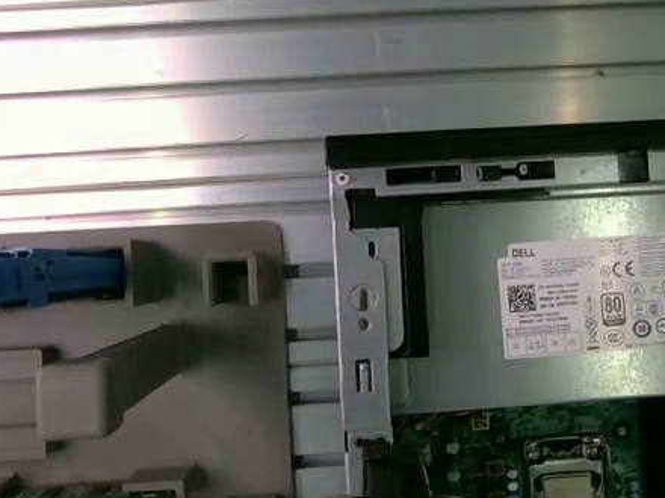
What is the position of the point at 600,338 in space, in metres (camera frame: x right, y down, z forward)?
(0.099, 0.033, 0.218)

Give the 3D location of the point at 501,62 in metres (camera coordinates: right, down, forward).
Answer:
(0.109, -0.120, 0.377)

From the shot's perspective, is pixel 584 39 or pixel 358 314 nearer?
pixel 358 314

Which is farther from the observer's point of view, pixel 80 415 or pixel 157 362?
pixel 157 362

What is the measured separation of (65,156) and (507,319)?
0.977 ft

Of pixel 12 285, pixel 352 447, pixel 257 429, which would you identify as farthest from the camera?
pixel 257 429

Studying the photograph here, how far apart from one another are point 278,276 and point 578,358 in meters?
0.201

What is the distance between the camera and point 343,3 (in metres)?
0.379

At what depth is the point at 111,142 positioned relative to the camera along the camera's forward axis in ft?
1.253

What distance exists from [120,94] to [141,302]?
0.445ft

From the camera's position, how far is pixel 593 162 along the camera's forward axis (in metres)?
0.208

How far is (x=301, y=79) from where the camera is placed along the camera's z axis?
14.95 inches

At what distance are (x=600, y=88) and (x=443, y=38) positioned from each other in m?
0.107

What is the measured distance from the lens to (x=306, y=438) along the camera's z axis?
377mm

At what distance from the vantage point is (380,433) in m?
0.205

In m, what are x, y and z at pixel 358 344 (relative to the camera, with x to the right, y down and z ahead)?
(0.009, 0.033, 0.205)

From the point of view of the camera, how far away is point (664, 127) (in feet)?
0.677

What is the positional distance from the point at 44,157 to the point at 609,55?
14.53 inches

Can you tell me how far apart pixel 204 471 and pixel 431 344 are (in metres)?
0.218

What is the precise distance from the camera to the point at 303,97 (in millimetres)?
380

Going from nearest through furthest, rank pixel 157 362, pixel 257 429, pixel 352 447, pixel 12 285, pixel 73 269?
1. pixel 352 447
2. pixel 12 285
3. pixel 73 269
4. pixel 157 362
5. pixel 257 429

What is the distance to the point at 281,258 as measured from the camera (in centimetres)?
37.5

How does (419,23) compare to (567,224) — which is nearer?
(567,224)
